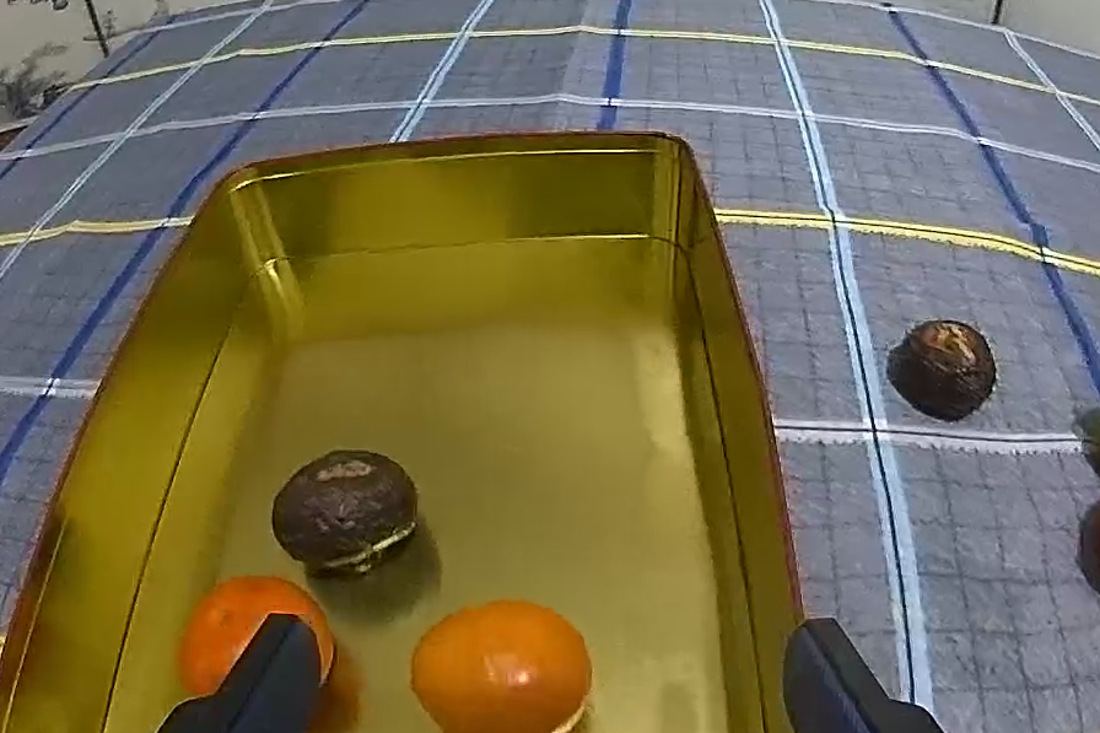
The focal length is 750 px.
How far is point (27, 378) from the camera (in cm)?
26.9
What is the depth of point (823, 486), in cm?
21.5
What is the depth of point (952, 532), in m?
0.200
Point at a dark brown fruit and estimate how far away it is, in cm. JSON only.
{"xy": [344, 510], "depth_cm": 18.7}
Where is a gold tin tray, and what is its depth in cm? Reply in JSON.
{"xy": [515, 316], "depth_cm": 26.8}
